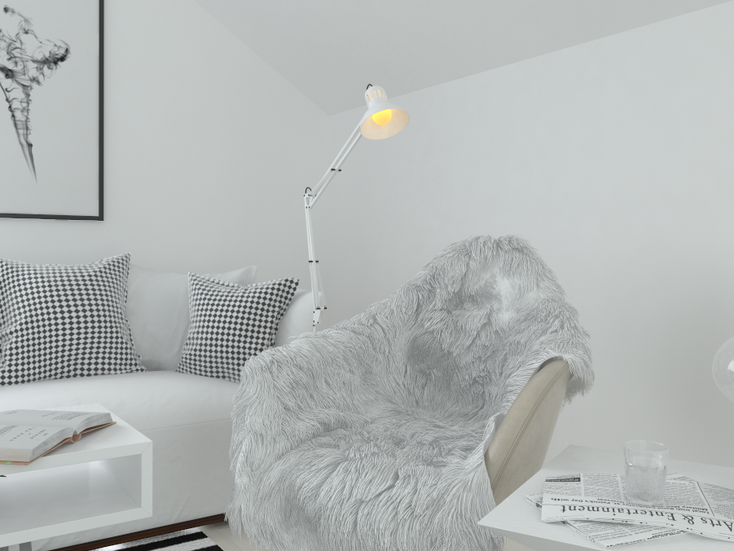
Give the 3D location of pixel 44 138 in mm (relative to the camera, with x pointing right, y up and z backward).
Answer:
(-1346, 570, -3020)

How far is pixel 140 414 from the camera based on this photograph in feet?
7.41

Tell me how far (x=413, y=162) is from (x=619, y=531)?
2341 millimetres

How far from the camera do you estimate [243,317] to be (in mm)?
2612

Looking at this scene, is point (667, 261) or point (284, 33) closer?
point (667, 261)

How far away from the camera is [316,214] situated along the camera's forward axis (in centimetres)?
377

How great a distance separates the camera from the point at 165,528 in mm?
2300

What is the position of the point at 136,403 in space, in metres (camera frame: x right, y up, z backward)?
(-0.73, -0.40, -2.29)

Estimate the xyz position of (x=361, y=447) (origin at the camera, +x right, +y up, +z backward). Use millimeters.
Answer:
(-12, -373, -1579)

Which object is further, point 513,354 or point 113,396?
point 113,396

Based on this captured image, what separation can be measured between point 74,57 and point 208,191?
811 mm

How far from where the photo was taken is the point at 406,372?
6.58 ft

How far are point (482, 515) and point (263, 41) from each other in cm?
268

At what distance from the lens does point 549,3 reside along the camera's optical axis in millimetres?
2324

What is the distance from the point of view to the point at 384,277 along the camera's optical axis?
11.1 ft

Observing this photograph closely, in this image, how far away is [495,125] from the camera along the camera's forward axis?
2.77m

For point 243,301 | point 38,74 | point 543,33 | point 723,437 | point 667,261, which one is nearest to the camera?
point 723,437

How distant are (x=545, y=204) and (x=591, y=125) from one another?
0.32 metres

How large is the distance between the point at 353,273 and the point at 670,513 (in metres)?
2.63

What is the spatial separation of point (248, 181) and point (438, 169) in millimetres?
1016

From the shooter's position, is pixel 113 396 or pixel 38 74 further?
pixel 38 74

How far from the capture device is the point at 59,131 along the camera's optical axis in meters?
3.05

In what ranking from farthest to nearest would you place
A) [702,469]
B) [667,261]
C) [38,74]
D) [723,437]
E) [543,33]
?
1. [38,74]
2. [543,33]
3. [667,261]
4. [723,437]
5. [702,469]
